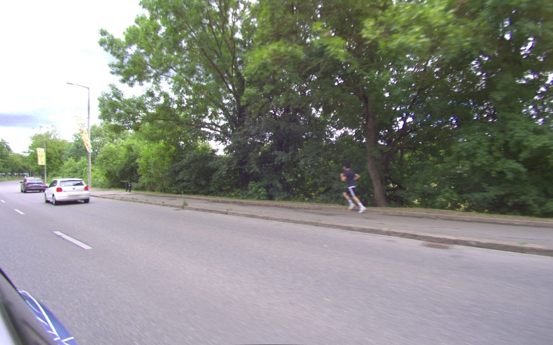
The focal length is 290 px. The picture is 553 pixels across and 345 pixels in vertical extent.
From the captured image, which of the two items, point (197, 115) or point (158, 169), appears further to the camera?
point (158, 169)

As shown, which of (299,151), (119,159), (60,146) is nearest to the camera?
(299,151)

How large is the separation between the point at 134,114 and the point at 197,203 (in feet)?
22.6

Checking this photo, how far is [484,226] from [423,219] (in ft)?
4.61

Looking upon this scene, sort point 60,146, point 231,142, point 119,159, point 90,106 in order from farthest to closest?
point 60,146, point 90,106, point 119,159, point 231,142

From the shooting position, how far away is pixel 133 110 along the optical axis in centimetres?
1645

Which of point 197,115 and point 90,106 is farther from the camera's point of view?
point 90,106

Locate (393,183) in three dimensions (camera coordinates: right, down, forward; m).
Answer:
(4.89, 0.47, 11.54)

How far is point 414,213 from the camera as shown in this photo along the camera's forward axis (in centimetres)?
869

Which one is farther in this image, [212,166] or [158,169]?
[158,169]

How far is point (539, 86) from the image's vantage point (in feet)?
26.9

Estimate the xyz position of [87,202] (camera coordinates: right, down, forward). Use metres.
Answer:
(-10.84, 1.76, 16.89)

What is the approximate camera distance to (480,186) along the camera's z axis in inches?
388

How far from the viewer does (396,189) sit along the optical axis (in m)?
11.1

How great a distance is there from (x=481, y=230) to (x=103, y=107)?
17.7 m

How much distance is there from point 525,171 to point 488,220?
1.77 m

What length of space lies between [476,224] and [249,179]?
40.7 ft

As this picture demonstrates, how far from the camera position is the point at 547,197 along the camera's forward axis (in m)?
7.78

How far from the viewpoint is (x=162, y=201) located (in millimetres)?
14364

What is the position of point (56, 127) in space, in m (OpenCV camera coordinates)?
(-57.64, -11.38, 76.93)

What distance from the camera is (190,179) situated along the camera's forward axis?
18.1m

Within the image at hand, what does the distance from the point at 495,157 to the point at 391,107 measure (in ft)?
13.0

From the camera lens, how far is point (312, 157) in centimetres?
1350
